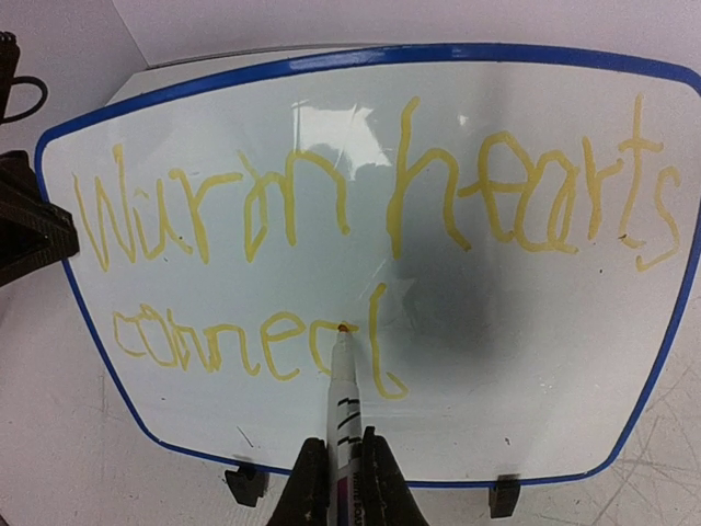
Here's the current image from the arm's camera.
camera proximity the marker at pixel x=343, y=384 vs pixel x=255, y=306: the marker at pixel x=343, y=384
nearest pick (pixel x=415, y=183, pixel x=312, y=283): pixel x=415, y=183
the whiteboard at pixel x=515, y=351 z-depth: 5.4 inches
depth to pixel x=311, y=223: 5.2 inches
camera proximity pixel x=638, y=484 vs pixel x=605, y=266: pixel x=605, y=266
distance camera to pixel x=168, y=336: 6.8 inches
